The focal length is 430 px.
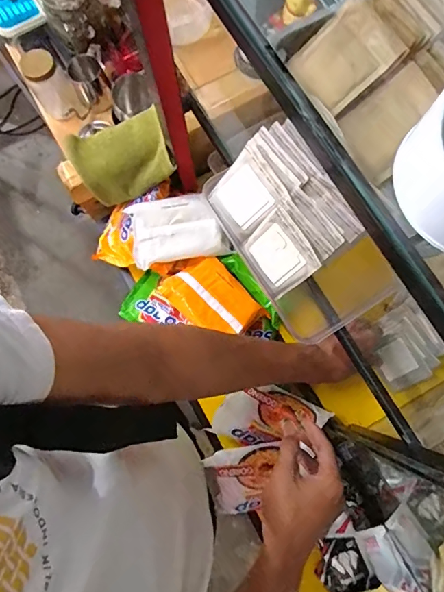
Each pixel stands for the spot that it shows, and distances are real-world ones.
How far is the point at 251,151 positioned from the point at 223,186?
0.050 meters

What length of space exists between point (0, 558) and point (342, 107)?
1.623 feet

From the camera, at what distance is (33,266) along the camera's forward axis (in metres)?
1.696

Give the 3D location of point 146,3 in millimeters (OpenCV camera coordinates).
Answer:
(-65, -254, 365)

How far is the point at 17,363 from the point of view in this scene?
0.263 meters

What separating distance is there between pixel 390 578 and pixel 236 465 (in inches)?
9.79

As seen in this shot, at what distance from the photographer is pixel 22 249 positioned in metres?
1.659

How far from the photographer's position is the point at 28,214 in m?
1.622

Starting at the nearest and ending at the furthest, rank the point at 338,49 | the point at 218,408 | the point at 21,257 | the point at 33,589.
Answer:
the point at 33,589 → the point at 338,49 → the point at 218,408 → the point at 21,257

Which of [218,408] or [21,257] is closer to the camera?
[218,408]

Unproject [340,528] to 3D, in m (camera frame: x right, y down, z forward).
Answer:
(0.162, 0.315, 0.591)

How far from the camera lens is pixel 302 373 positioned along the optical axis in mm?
547

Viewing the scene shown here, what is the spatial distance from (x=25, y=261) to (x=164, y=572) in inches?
59.93

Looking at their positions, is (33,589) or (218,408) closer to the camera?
(33,589)

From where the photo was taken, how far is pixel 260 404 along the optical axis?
594 millimetres

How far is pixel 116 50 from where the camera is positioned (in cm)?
90.3

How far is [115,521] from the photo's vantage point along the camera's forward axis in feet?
1.092

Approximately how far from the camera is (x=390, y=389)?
0.663m

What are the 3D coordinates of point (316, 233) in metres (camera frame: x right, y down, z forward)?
(0.094, -0.062, 0.418)

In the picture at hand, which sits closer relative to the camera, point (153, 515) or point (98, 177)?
point (153, 515)

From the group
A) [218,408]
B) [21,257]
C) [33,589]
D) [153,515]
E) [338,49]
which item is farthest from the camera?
[21,257]

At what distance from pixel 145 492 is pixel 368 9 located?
0.549 m

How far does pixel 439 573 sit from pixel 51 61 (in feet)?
3.417
